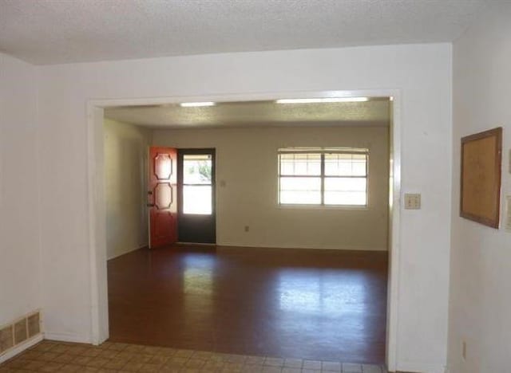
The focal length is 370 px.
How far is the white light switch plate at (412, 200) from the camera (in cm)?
260.2
